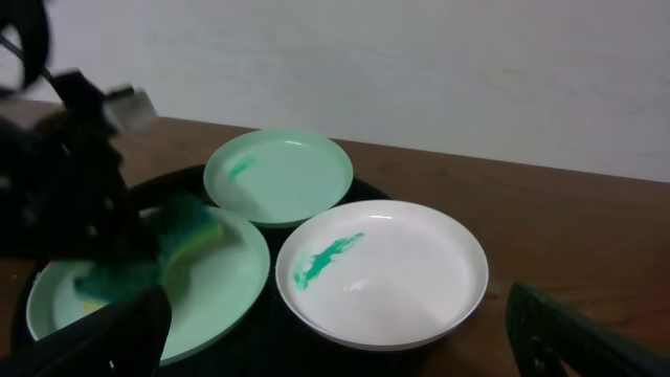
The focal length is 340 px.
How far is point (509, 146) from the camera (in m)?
0.59
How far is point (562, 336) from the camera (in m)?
0.07
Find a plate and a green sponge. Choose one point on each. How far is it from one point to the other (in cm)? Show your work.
Plate: at (382, 271), depth ≈ 32.6 cm
Green sponge: at (184, 225), depth ≈ 30.0 cm
Offset across the image ≈ 18.5 cm
Depth offset = 32.6 - 30.0 = 2.6 cm
Straight-line distance = √(offset across the image² + depth offset²) = √(18.5² + 2.6²) = 18.7 cm
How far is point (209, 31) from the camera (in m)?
0.56
